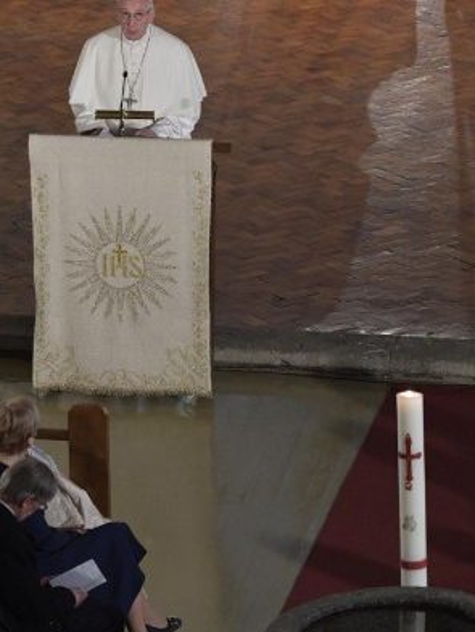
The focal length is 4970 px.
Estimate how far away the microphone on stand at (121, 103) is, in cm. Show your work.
Endpoints: (127, 71), (118, 136)
Physical size ≈ 30.6 cm
Size in the image = √((127 − 118)² + (136 − 71)²) = 66 px
Distance from the camera = focal length × physical size ÷ size in the image = 4970 × 30.6 ÷ 66 = 2304.3 cm
